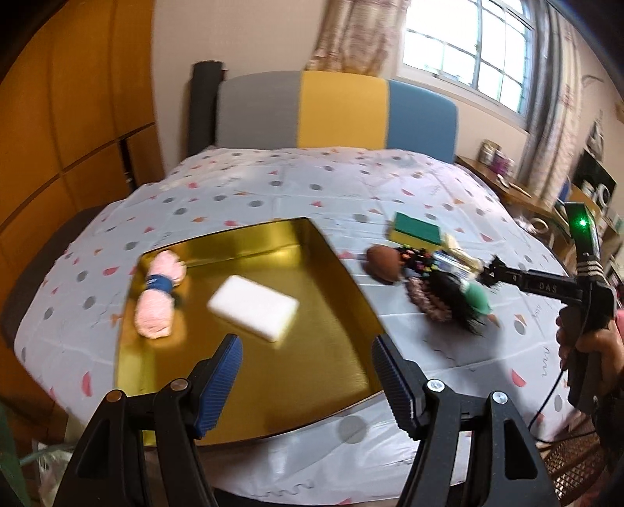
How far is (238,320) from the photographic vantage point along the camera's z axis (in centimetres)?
26.6

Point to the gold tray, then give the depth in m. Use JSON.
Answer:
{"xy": [312, 405], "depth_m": 0.217}

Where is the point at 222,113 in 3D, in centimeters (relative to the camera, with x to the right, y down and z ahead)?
(-37.9, -71.9, 86.4)

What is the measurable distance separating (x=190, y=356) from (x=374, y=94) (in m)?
1.11

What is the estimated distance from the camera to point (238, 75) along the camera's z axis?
2.956 feet

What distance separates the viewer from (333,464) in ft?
0.56

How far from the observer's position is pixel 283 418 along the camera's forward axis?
0.672 ft

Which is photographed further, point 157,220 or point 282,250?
point 157,220

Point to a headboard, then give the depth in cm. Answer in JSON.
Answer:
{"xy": [339, 109], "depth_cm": 83.8}

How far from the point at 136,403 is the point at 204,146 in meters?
1.24

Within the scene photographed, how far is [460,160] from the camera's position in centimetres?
107.2

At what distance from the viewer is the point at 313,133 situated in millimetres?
902

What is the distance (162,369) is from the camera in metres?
0.23

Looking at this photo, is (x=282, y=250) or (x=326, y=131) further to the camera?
(x=326, y=131)

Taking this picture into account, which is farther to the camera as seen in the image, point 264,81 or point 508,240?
point 264,81

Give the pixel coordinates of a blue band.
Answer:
[159,283]

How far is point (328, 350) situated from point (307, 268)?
13.8 cm

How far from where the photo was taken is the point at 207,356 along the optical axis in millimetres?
249

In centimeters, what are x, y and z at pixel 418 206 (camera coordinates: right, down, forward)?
(28.8, -16.9, 55.5)

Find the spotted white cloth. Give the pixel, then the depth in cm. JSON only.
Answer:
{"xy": [312, 183], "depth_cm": 60.2}

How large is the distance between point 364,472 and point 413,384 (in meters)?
0.18
